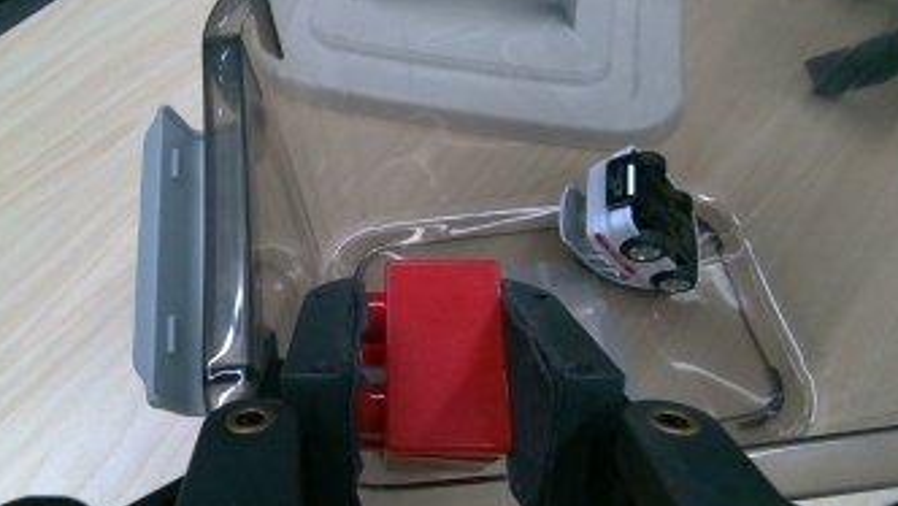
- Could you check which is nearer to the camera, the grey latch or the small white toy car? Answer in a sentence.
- I'd say the grey latch.
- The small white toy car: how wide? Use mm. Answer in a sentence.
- That'd be about 60 millimeters.
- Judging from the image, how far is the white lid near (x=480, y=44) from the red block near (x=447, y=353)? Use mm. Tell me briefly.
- Approximately 269 millimeters.
